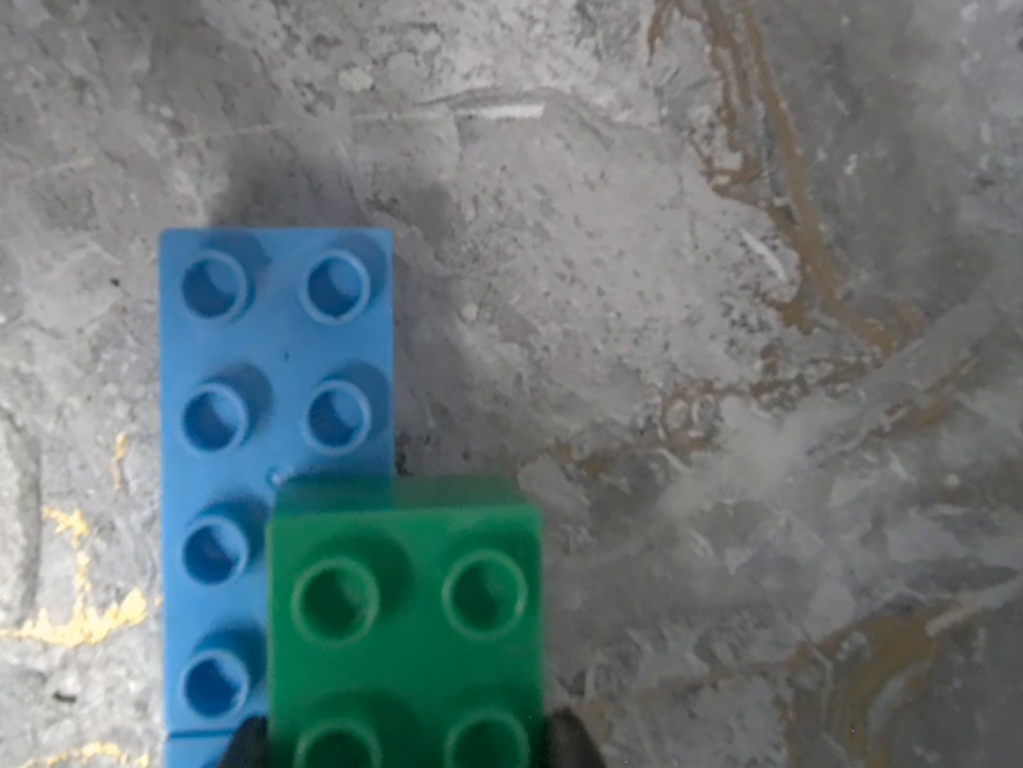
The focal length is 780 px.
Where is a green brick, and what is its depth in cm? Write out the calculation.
Position in the image: (400, 563)
Endpoints: (273, 756), (539, 752)
Apparent span = √((539 - 273)² + (756 - 752)²) = 266 px
True span ≈ 2.7 cm
Depth = focal length × true span / apparent span = 780 × 2.7 / 266 = 7.9 cm
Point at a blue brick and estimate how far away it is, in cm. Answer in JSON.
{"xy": [278, 332], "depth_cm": 9.7}
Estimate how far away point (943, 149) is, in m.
0.120
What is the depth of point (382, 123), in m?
0.115
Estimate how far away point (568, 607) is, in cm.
11.9
